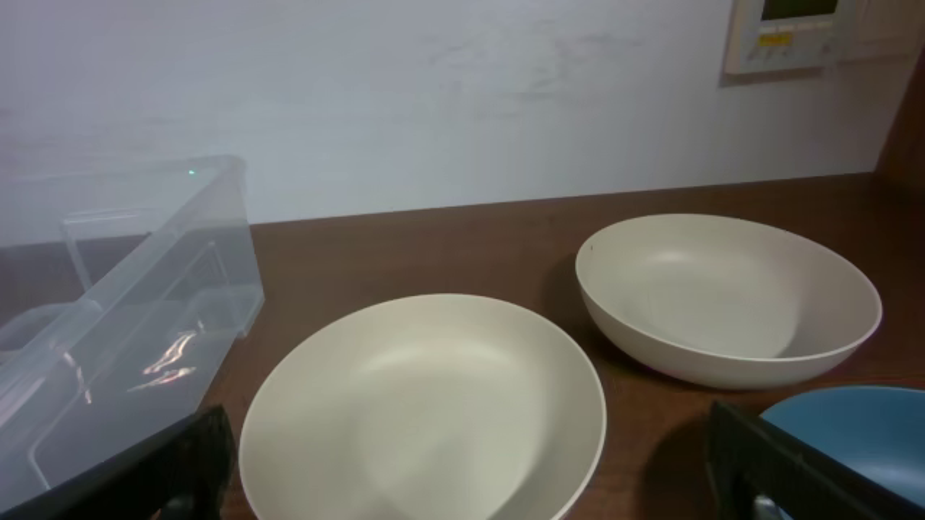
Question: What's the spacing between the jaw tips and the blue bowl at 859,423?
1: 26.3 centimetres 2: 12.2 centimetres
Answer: 1

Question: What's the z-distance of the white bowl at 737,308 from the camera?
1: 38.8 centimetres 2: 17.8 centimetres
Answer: 1

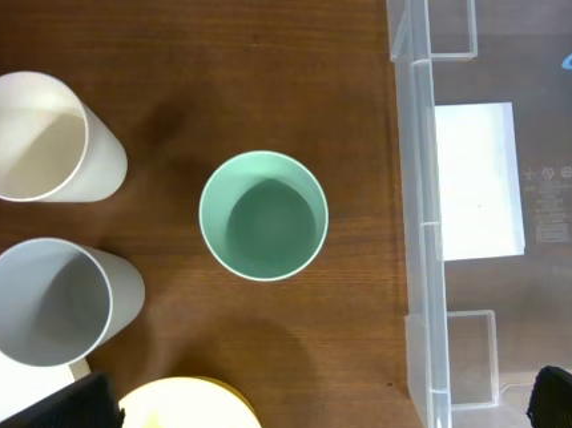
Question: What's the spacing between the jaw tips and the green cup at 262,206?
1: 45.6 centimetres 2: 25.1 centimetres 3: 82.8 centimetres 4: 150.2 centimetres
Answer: 2

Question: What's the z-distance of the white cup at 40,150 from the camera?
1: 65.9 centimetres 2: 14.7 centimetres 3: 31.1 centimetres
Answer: 3

